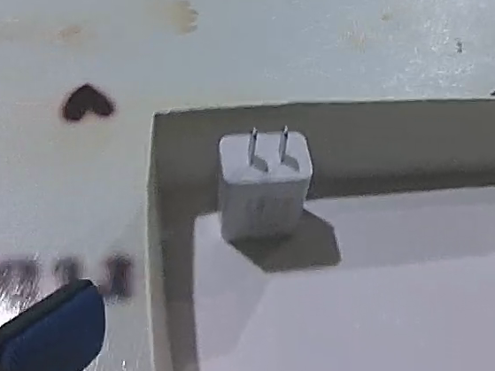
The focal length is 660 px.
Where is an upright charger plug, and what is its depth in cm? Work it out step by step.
Position in the image: (264, 187)
Endpoints: (217, 189), (310, 183)
Apparent size = sqrt((310 - 217)^2 + (189 - 183)^2) = 93 px
Actual size: about 3.7 cm
Depth = focal length * actual size / apparent size = 660 * 3.7 / 93 = 26.3 cm
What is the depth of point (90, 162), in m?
0.305
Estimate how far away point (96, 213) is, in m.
0.288
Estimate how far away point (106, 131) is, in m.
0.319
